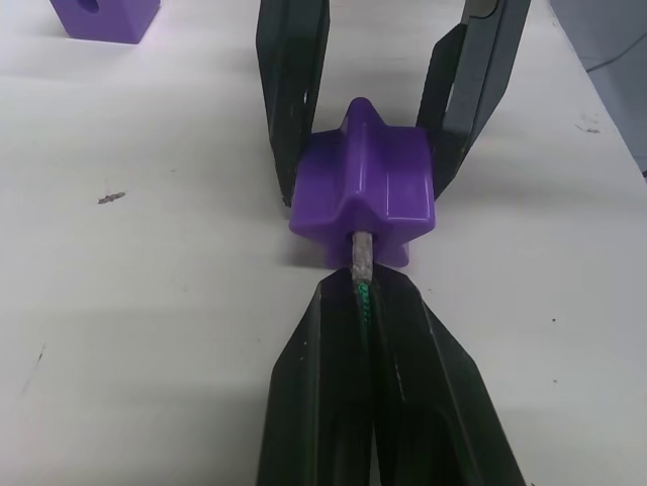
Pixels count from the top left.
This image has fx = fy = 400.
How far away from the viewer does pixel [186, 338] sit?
93 mm
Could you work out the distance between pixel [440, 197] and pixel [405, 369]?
68 mm
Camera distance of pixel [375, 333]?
73 mm
